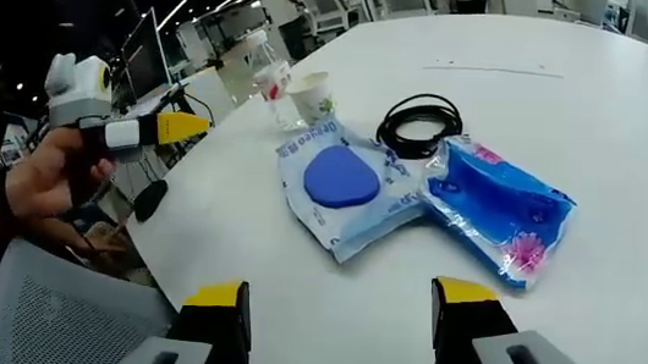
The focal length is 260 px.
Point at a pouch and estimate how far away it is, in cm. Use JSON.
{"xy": [341, 185], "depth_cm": 27.8}
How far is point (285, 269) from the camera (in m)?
0.231
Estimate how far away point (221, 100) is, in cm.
192.1
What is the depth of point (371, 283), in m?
0.195
